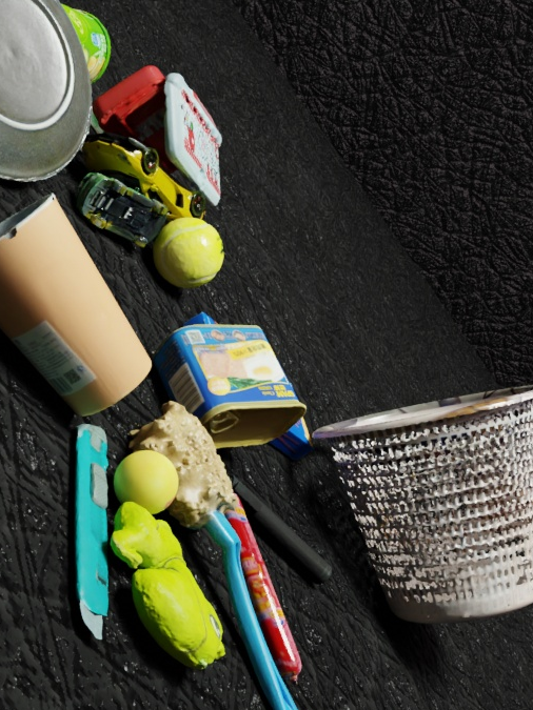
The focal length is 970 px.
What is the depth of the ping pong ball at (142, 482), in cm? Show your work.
Opposite edges: (113, 482), (179, 482)
Physical size parallel to the image plane ≈ 4.1 cm
Size in the image = 179 − 113 = 66 px
Depth = focal length × physical size / size in the image = 970 × 4.1 / 66 = 60.3 cm
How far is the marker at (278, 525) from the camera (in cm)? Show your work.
Opposite edges: (232, 485), (330, 578)
Physical size parallel to the image plane ≈ 10.8 cm
Size in the image = √((330 − 232)² + (578 − 485)²) = 135 px
Depth = focal length × physical size / size in the image = 970 × 10.8 / 135 = 77.6 cm
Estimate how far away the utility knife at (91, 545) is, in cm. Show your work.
Opposite edges: (93, 424), (91, 633)
Physical size parallel to the image plane ≈ 12.0 cm
Size in the image = √((93 − 91)² + (633 − 424)²) = 209 px
Depth = focal length × physical size / size in the image = 970 × 12.0 / 209 = 55.7 cm
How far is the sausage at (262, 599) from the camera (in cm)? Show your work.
Opposite edges: (229, 505), (295, 680)
Physical size parallel to the image plane ≈ 13.3 cm
Size in the image = √((295 − 229)² + (680 − 505)²) = 187 px
Depth = focal length × physical size / size in the image = 970 × 13.3 / 187 = 69.0 cm
